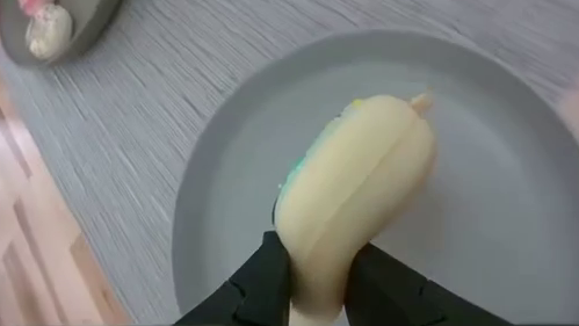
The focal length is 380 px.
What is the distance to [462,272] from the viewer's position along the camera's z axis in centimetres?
15.4

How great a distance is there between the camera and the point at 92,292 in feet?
0.912

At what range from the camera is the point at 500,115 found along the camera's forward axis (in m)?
0.161

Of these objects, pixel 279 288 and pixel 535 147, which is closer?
pixel 279 288

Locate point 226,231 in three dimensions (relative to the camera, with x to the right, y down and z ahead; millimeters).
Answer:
(-37, 41, 221)

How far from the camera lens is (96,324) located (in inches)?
10.64

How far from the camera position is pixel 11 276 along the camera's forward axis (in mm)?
339

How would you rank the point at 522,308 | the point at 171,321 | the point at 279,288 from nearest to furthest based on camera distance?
the point at 279,288 < the point at 522,308 < the point at 171,321

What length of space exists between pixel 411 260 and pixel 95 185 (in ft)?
0.810

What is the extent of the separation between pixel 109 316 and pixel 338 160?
0.251 metres

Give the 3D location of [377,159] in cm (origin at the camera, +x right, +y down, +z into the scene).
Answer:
(2.1, -0.1, 9.2)

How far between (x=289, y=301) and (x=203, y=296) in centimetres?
14.1

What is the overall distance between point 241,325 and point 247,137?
0.565ft

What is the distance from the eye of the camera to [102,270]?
276mm

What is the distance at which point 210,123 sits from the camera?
0.219 meters

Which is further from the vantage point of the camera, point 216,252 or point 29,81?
point 29,81

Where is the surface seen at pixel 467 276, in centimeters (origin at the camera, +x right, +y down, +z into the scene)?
(7.3, 4.7, 15.3)

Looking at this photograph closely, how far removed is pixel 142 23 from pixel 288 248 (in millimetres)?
268

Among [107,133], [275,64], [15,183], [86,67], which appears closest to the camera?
[275,64]

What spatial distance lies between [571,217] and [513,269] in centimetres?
2.8

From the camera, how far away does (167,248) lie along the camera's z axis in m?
0.246

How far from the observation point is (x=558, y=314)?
136 millimetres

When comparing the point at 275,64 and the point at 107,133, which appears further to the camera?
the point at 107,133
